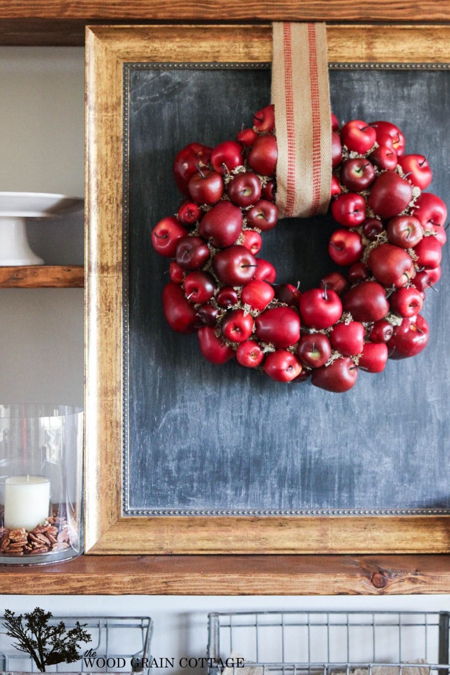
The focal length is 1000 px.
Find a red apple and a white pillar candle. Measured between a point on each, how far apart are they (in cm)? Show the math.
Red apple: pixel (189, 164), depth ~ 162.8 cm
White pillar candle: pixel (26, 501), depth ~ 159.9 cm
Offset across the image ~ 60.7 cm
Depth offset = 162.8 - 159.9 = 2.9 cm
Distance = sqrt(offset across the image**2 + depth offset**2) = sqrt(60.7**2 + 2.9**2) = 60.8 cm
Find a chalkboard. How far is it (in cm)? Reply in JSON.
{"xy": [238, 404], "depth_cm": 170.1}
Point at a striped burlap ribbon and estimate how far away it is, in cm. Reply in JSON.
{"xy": [301, 118], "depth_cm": 161.5}
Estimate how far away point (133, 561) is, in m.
1.644
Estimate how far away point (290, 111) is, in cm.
162.1
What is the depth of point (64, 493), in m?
1.648
